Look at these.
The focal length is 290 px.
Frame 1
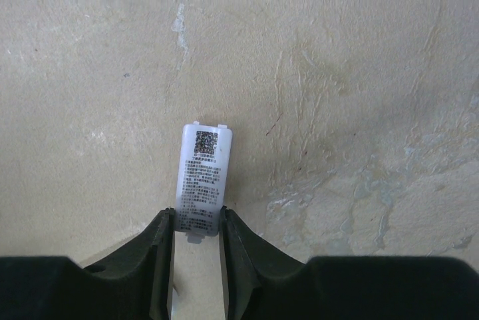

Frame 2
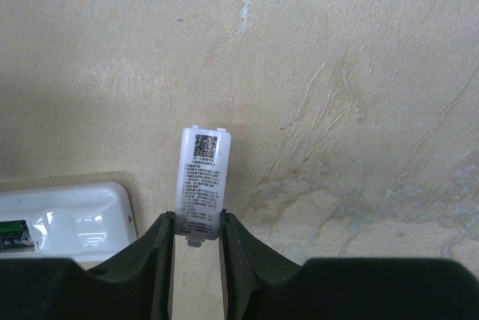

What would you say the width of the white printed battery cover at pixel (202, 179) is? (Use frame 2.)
0.023 meters or so.

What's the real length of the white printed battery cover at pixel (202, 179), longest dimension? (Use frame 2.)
Probably 0.060 meters.

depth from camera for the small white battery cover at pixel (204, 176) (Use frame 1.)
Roughly 0.142 meters.

